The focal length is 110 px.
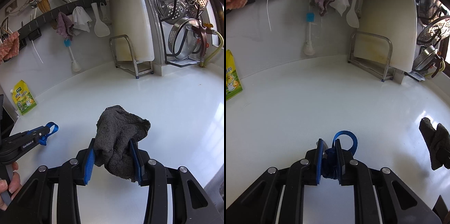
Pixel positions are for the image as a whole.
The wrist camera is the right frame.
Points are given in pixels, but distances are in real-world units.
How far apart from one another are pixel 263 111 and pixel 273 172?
20.2 centimetres

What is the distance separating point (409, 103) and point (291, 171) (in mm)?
358

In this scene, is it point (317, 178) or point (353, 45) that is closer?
point (317, 178)

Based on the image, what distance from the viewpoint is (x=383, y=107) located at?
9.95 inches

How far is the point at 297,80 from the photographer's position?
32.1 centimetres

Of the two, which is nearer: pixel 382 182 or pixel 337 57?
pixel 382 182

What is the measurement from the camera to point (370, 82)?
1.139ft

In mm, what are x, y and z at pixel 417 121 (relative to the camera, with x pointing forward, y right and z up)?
(230, 221, -24)

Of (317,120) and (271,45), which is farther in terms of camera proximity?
(271,45)

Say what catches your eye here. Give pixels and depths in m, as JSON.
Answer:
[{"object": "blue strap", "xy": [329, 161], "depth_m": 0.098}, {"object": "white bench", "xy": [311, 103], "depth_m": 0.238}]

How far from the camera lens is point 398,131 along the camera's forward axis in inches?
7.85

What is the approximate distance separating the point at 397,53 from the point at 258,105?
0.446 metres

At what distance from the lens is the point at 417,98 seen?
323 millimetres

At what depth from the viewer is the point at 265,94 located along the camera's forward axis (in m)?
0.253

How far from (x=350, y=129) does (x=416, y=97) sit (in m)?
0.324

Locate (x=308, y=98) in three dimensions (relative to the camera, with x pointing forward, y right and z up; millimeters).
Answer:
(250, -72, 33)

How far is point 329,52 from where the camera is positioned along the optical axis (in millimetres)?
412

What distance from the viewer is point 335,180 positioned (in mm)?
125
